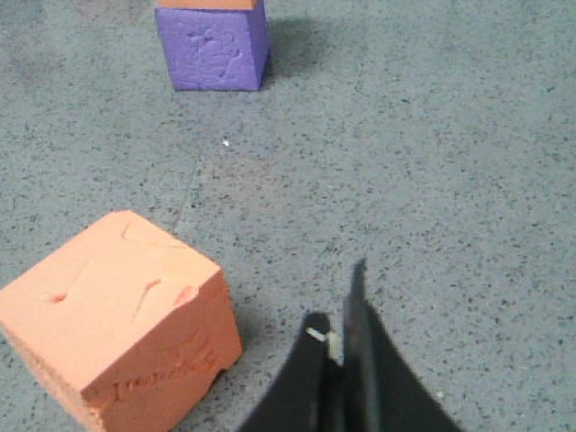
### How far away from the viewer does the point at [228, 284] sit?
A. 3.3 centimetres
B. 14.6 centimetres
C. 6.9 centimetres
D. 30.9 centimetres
D

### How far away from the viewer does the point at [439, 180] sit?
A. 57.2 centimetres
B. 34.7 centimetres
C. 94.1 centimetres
B

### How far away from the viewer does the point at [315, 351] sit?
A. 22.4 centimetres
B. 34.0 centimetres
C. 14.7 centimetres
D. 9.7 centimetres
D

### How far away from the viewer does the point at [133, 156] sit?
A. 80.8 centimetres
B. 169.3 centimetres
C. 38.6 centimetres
C

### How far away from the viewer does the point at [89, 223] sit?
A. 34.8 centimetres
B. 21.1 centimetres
A

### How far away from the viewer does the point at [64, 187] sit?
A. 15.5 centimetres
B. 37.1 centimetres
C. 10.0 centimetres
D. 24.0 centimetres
B

